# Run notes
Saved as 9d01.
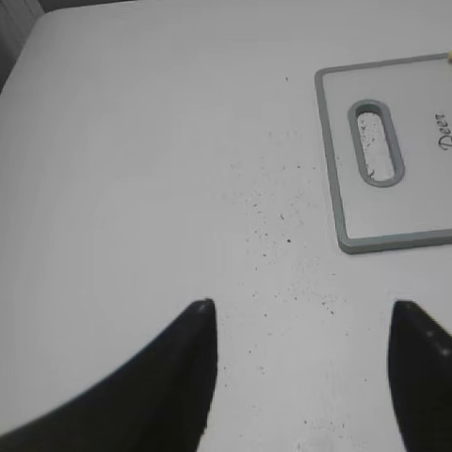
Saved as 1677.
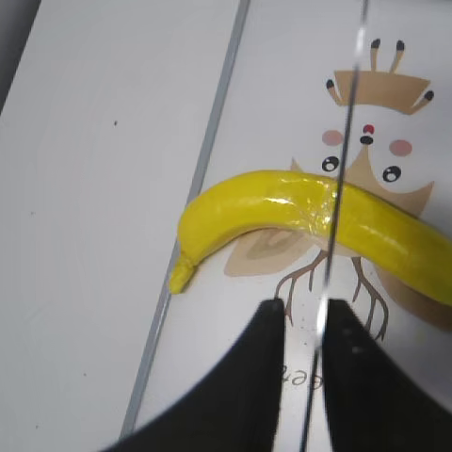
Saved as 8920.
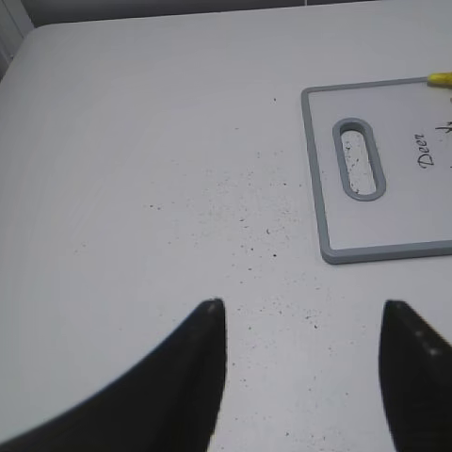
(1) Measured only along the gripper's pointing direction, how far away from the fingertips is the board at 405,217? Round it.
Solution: Something like 28 cm.
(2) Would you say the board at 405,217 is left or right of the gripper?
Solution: Looks like right.
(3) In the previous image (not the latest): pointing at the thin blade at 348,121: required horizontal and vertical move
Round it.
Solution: Move 3 cm to the right and 2 cm up to align with the thin blade at 348,121.
